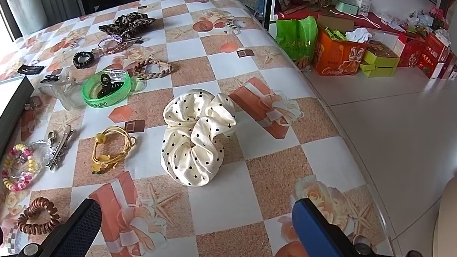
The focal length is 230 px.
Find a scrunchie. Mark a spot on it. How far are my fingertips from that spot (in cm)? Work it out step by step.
Where the fingertips would meet: pixel (197, 198), depth ≈ 12.9 cm
Scrunchie: pixel (196, 117), depth ≈ 22.6 cm
Forward = object depth - fingertip depth = 22.6 - 12.9 = 9.7 cm
Right of the fingertips ≈ 0.0 cm
Down from the fingertips ≈ -5.6 cm
Distance = sqrt(forward^2 + right^2 + down^2) = sqrt(9.7^2 + 0.0^2 + (-5.6)^2) = 11.2 cm
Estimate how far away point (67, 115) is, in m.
0.289
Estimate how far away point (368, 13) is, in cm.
121.7
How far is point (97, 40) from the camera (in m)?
0.429
